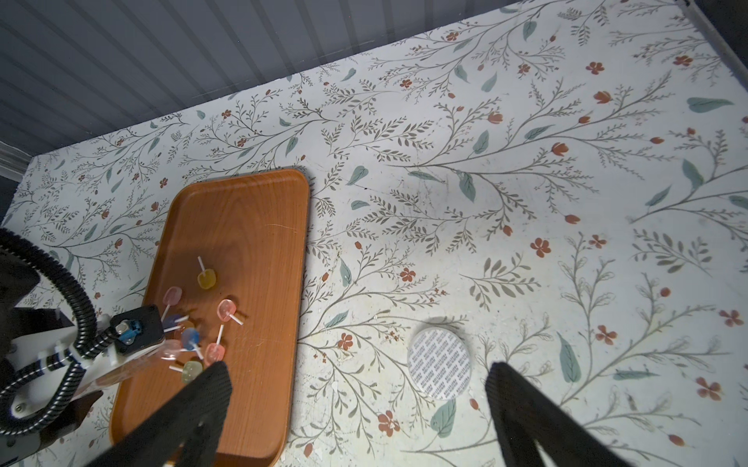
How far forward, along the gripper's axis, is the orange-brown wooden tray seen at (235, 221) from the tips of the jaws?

25 cm

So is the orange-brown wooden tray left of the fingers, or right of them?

left

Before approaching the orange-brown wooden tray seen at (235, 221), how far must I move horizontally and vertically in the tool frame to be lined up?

left by 17 cm; down by 6 cm

